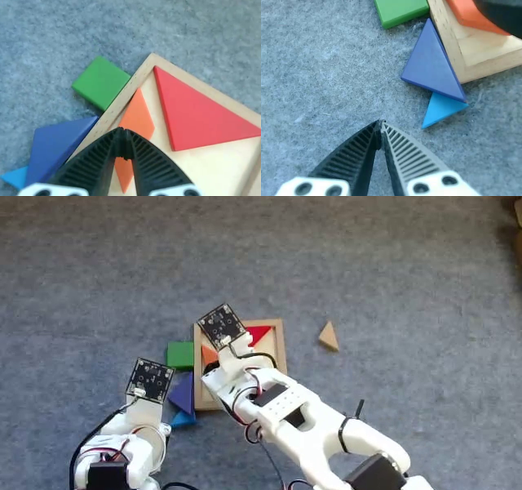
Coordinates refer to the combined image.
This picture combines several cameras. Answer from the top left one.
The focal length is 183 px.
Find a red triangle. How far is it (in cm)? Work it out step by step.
Position in the image: (195, 110)
Endpoints: (178, 150), (209, 98)
Apparent size = √((209 - 178)² + (150 - 98)²) = 61 px
Physical size ≈ 4.6 cm
Distance from the camera = focal length × physical size / apparent size = 183 × 4.6 / 61 = 13.8 cm
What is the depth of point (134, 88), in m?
0.145
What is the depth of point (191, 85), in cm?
14.6
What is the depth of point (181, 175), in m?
0.082
